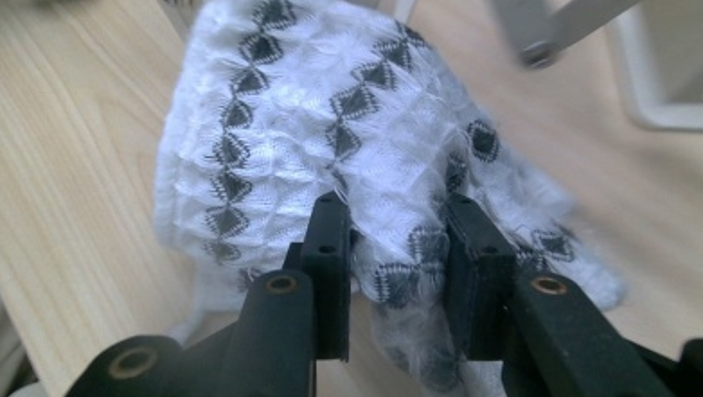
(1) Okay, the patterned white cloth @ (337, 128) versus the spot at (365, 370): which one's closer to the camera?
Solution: the patterned white cloth @ (337, 128)
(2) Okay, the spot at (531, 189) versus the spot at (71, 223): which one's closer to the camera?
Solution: the spot at (531, 189)
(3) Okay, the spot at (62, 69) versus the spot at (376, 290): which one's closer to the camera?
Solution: the spot at (376, 290)
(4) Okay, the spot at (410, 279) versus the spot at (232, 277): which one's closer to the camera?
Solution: the spot at (410, 279)
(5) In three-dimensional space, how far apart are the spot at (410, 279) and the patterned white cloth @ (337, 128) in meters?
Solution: about 0.039 metres
